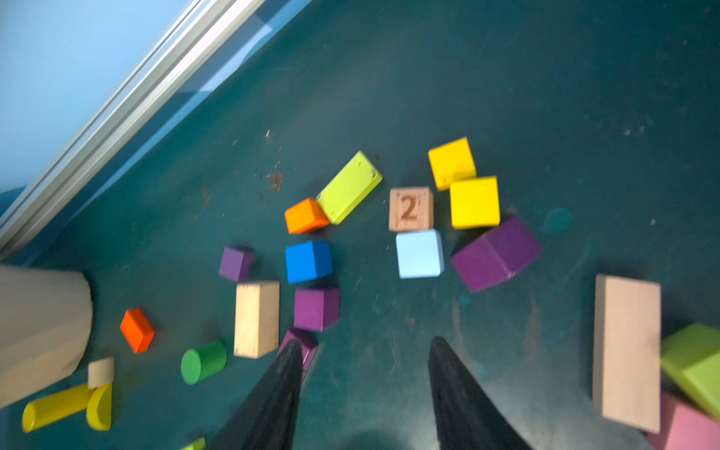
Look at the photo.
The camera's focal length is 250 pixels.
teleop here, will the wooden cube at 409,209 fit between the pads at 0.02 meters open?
nope
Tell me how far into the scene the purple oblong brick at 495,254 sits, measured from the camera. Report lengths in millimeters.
about 166 millimeters
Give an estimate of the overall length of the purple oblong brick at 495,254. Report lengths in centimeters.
about 5.7 centimeters
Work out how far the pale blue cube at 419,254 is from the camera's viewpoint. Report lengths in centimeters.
about 18.3 centimeters
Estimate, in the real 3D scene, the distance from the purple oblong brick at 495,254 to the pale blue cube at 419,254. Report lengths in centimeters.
about 5.0 centimeters
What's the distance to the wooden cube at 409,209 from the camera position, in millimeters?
about 191 millimeters
